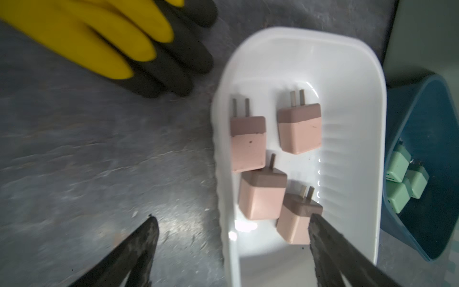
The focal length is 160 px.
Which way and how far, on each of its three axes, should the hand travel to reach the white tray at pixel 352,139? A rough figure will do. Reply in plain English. 14 centimetres to the right, 1 centimetre up and 10 centimetres forward in the gripper frame.
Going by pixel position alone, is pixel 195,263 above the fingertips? No.
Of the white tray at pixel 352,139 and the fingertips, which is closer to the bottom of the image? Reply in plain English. The fingertips are closer to the bottom edge than the white tray at pixel 352,139.
